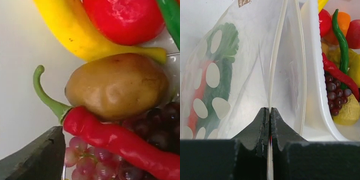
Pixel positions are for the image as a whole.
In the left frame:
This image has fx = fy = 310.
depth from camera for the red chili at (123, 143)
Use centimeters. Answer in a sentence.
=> From the lens, the red chili at (123, 143) is about 23.2 centimeters away.
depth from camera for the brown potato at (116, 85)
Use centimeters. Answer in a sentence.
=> From the lens, the brown potato at (116, 85) is about 24.2 centimeters away.
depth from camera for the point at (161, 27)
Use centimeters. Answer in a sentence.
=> From the lens, the point at (161, 27) is about 25.6 centimeters away.
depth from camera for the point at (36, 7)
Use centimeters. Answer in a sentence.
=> From the lens, the point at (36, 7) is about 25.4 centimeters away.
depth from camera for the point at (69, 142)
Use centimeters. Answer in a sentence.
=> From the lens, the point at (69, 142) is about 29.6 centimeters away.
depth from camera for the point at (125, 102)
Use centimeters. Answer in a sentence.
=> From the lens, the point at (125, 102) is about 24.1 centimeters away.
